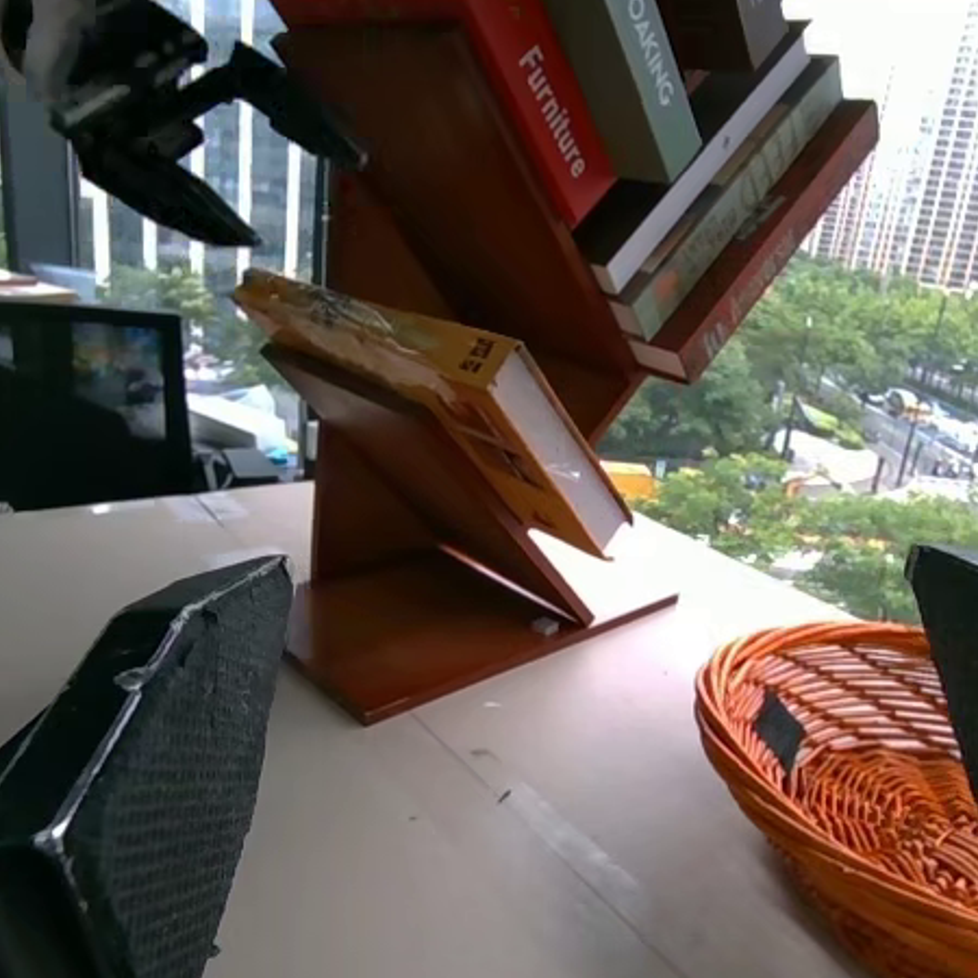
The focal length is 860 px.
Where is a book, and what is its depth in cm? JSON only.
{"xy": [600, 5], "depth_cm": 36.7}
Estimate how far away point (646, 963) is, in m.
0.324
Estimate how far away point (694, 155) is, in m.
0.437
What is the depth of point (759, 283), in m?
0.482
